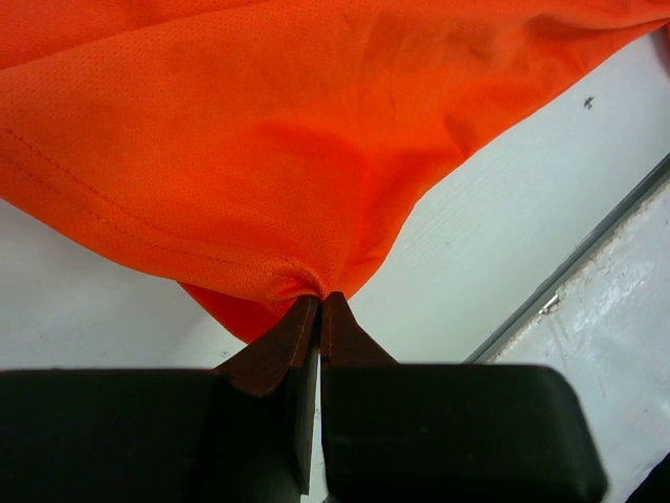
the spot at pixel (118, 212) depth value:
155mm.
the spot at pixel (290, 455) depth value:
84mm.
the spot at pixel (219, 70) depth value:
158mm.
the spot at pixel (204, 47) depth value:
150mm.
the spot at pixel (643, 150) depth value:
340mm.
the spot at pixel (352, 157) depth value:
207mm.
